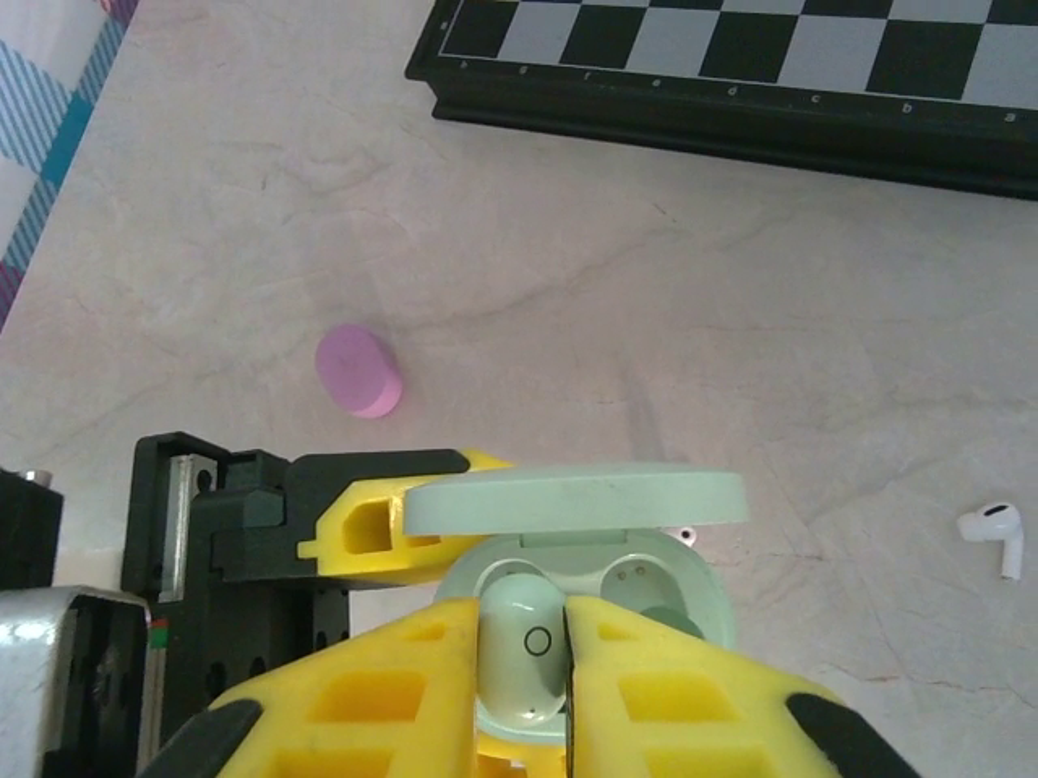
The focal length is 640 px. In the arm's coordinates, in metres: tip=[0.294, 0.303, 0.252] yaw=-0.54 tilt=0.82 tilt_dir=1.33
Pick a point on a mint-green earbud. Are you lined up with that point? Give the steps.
Mint-green earbud: pixel (527, 641)
Going straight down, the gripper lands at: (521, 631)
Error right in the image ~ 0.004 m
Error up in the image ~ -0.001 m
Image right, in the arm's axes = (cos(yaw), sin(yaw)) = (cos(-0.54), sin(-0.54)) = (0.858, -0.514)
Image up, in the arm's axes = (-sin(yaw), cos(yaw)) = (0.514, 0.858)
Move = error right * image right + error up * image up = 0.004 * (0.858, -0.514) + (-0.001) * (0.514, 0.858) = (0.003, -0.003) m
Target = tip + move = (0.294, 0.303) + (0.003, -0.003) = (0.297, 0.300) m
Length of the move = sqrt(0.003**2 + (-0.003)**2) = 0.004 m
Lined up (within 0.02 m)? 0.004 < 0.02, so yes
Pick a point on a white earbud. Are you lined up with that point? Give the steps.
White earbud: pixel (993, 532)
Going straight down, the gripper lands at: (521, 631)
Error right in the image ~ 0.137 m
Error up in the image ~ 0.028 m
Image right, in the arm's axes = (cos(yaw), sin(yaw)) = (cos(-0.54), sin(-0.54)) = (0.858, -0.514)
Image up, in the arm's axes = (-sin(yaw), cos(yaw)) = (0.514, 0.858)
Move = error right * image right + error up * image up = 0.137 * (0.858, -0.514) + 0.028 * (0.514, 0.858) = (0.132, -0.046) m
Target = tip + move = (0.294, 0.303) + (0.132, -0.046) = (0.426, 0.257) m
Length of the move = sqrt(0.132**2 + (-0.046)**2) = 0.140 m
Lined up (within 0.02 m)? 0.140 >= 0.02, so no
